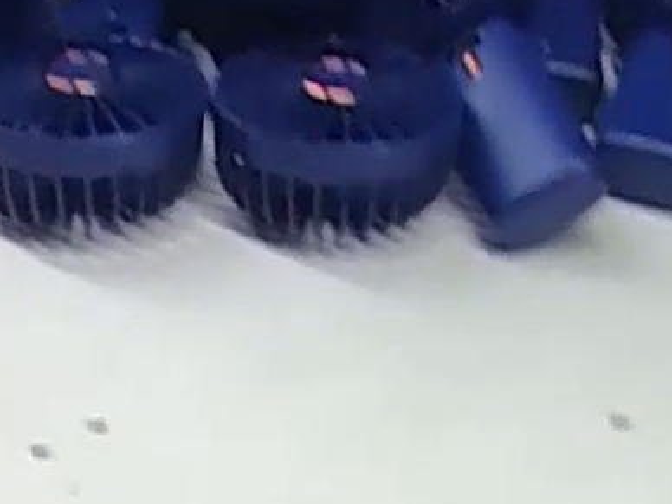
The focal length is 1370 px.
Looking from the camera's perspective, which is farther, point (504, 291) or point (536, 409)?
point (504, 291)

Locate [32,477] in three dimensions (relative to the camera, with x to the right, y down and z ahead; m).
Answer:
(-0.086, 0.064, 0.384)

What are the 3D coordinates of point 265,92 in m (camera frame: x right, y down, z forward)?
(-0.024, -0.055, 0.480)

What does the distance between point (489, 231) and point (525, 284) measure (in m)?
0.026

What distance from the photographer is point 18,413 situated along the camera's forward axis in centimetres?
40.1

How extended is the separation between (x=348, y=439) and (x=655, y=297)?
136 mm

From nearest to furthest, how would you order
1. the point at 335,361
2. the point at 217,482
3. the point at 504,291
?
1. the point at 217,482
2. the point at 335,361
3. the point at 504,291

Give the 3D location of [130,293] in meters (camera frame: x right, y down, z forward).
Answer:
(-0.069, 0.014, 0.462)

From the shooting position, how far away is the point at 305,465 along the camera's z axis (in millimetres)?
390

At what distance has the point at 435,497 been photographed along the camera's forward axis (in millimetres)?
384

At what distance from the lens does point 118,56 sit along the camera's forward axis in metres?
0.489

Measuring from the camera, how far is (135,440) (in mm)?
401

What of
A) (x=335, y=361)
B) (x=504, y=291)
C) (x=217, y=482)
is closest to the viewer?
(x=217, y=482)

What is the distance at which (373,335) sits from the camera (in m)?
0.442

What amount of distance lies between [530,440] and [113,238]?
0.165 metres

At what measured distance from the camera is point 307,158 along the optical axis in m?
0.453

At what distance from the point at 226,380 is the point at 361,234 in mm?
94

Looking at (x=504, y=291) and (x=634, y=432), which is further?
(x=504, y=291)

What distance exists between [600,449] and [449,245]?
0.110 metres

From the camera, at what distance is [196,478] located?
38.7 centimetres

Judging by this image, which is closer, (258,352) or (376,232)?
(258,352)

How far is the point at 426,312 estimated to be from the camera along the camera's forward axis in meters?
0.459
